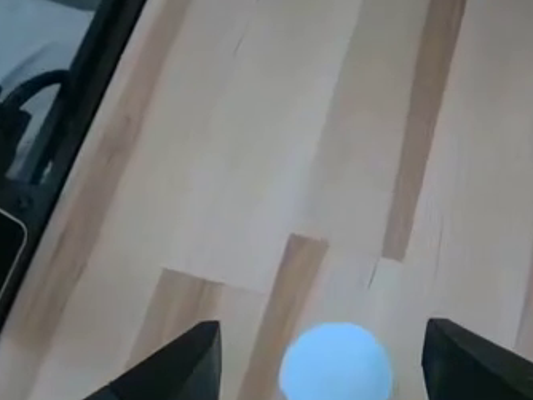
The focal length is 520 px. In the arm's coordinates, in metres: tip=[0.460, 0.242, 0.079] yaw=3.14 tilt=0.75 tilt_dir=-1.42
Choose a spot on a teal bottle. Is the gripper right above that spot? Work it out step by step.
Teal bottle: pixel (334, 378)
Going straight down, the gripper lands at: (330, 354)
Gap right in the picture ≈ 0.001 m
Gap up in the picture ≈ -0.005 m
Picture right, in the arm's axes = (cos(yaw), sin(yaw)) = (cos(3.14), sin(3.14)) = (-1.000, 0.002)
Picture up, in the arm's axes = (-sin(yaw), cos(yaw)) = (-0.002, -1.000)
Move = gap right * picture right + gap up * picture up = 0.001 * (-1.000, 0.002) + (-0.005) * (-0.002, -1.000) = (-0.001, 0.005) m
Target = tip + move = (0.460, 0.242) + (-0.001, 0.005) = (0.459, 0.247) m
Length of the move = sqrt((-0.001)^2 + 0.005^2) = 0.005 m
Lined up (within 0.02 m)? 0.005 < 0.02, so yes
